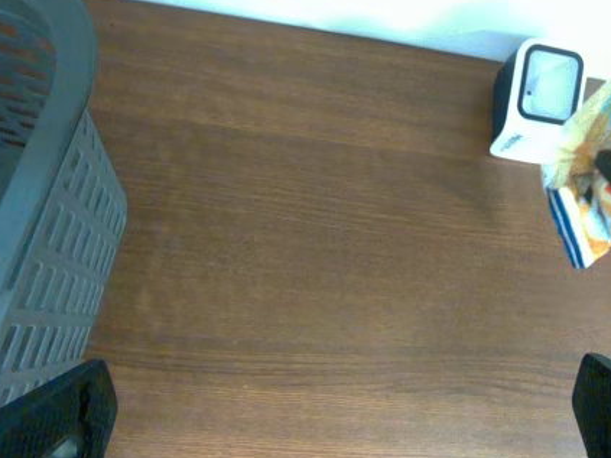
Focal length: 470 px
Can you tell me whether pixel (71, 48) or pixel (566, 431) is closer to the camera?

pixel (71, 48)

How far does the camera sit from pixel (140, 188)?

approximately 0.525 m

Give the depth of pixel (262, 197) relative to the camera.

approximately 0.533 m

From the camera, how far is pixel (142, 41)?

approximately 0.567 m

